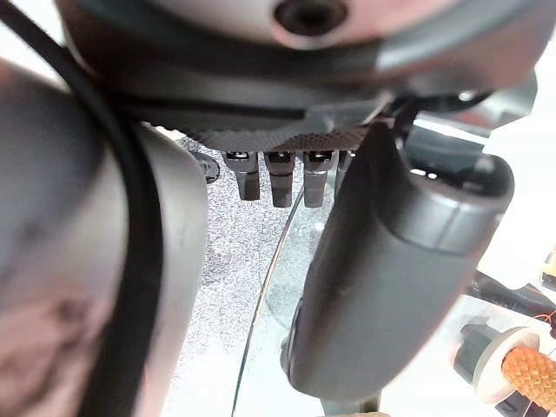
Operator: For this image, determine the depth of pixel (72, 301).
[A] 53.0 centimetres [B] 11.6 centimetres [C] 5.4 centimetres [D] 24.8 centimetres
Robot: C
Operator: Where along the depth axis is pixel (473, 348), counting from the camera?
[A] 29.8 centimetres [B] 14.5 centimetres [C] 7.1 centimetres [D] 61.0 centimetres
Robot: D
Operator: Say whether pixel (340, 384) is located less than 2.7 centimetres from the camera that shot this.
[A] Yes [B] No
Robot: B
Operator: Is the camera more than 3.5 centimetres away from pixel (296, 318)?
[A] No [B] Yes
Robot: B
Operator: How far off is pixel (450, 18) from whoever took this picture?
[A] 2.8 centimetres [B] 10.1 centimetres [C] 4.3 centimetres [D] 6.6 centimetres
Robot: C
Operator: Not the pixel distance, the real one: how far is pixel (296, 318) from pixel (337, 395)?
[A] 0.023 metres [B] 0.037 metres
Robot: A
